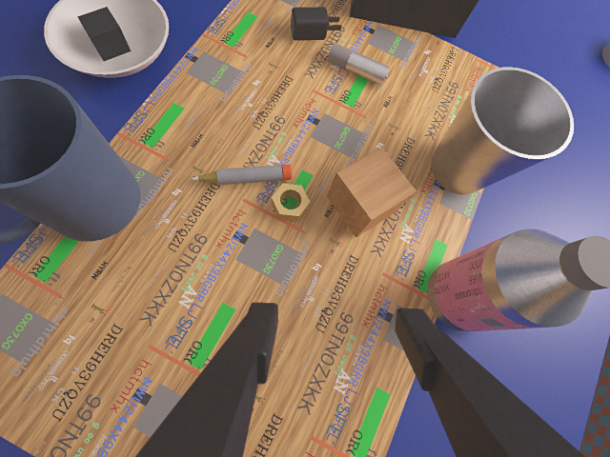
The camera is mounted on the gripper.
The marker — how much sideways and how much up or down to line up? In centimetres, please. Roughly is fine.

Left: 7 centimetres, then up: 3 centimetres.

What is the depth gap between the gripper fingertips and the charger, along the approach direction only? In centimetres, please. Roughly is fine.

33 centimetres.

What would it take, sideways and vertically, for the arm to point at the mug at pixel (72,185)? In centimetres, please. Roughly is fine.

Left: 17 centimetres, then up: 3 centimetres.

